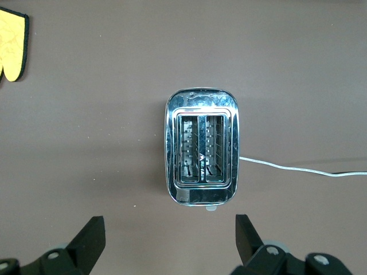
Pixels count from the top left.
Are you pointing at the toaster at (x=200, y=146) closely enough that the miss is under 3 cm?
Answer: No
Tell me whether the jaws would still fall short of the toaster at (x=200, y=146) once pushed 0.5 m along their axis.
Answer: No
